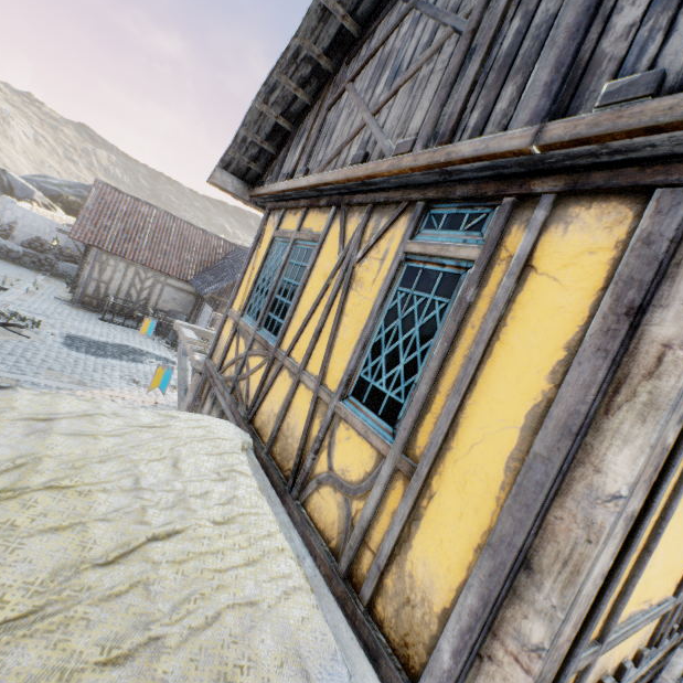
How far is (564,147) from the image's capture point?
1.73m

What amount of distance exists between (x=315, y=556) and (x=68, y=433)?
201 cm

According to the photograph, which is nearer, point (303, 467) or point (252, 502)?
point (252, 502)

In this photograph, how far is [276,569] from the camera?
2.15m

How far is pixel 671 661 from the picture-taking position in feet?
10.6

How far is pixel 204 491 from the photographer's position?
2592 millimetres

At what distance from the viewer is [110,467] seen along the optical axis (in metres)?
2.44

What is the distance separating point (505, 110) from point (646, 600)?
10.8 feet

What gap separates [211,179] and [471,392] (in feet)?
18.5

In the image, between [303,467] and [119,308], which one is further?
[119,308]

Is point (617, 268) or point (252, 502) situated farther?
point (252, 502)

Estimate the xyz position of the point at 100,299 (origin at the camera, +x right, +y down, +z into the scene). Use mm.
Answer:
(-11889, -2084, 17597)

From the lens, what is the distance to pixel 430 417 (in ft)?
7.27

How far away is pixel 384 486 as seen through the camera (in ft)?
7.57

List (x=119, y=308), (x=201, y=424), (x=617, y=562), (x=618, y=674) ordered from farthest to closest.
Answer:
(x=119, y=308), (x=201, y=424), (x=618, y=674), (x=617, y=562)

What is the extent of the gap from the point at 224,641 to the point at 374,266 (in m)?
2.68

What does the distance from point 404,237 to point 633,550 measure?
92.5 inches

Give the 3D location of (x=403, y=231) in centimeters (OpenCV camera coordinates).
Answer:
(52, -93, 297)

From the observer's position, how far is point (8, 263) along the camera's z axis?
19376mm

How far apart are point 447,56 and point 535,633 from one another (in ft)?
12.2

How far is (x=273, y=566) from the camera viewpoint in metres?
2.17

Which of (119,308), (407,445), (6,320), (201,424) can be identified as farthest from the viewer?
(119,308)

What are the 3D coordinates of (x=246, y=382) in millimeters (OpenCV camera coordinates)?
(-1218, 523, 4560)
